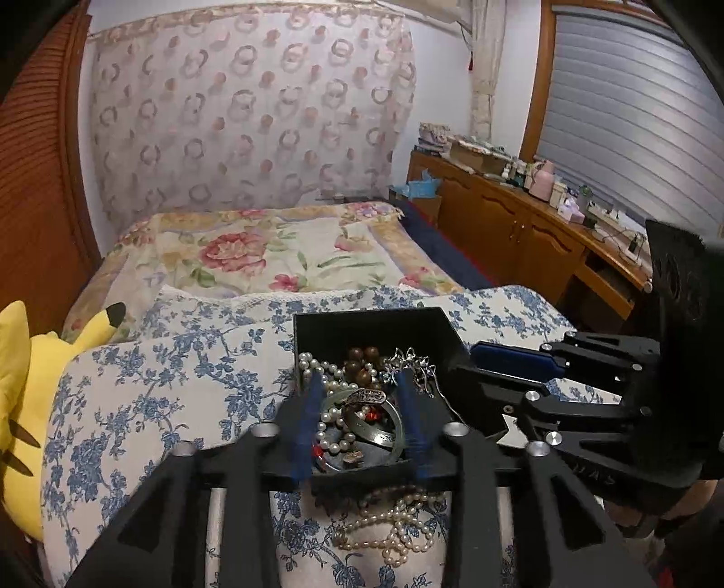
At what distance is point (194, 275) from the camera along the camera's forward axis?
0.770 metres

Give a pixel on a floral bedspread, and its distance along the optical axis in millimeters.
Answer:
[272,258], 902 millimeters

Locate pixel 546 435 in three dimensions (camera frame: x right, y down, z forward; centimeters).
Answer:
(7.4, 5.1, 8.6)

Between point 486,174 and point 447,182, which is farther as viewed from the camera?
point 447,182

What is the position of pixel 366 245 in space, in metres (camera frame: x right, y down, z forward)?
(0.018, -0.236, 1.041)

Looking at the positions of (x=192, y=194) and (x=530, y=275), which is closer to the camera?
(x=530, y=275)

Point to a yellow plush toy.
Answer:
(27, 407)

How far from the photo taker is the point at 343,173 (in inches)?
74.20

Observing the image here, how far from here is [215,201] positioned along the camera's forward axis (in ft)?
5.412

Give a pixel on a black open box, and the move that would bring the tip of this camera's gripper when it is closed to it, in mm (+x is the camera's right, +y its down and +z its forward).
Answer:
(376, 324), offset (12, -21, 105)

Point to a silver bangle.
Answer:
(378, 432)

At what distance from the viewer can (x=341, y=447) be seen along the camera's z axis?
18.7cm

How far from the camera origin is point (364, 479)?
0.142m

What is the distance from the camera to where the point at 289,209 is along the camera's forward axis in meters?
1.221

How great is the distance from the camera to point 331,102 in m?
1.512

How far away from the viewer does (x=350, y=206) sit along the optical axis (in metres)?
1.314

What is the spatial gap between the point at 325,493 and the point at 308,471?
118 mm

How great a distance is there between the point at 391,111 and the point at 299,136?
0.693m

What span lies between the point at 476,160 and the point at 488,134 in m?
0.487

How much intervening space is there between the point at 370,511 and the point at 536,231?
144.9cm

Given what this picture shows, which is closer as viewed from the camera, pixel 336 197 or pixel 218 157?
pixel 218 157

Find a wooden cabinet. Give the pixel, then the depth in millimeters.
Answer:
(521, 235), 1268 millimeters

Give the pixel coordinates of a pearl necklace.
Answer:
[398, 527]
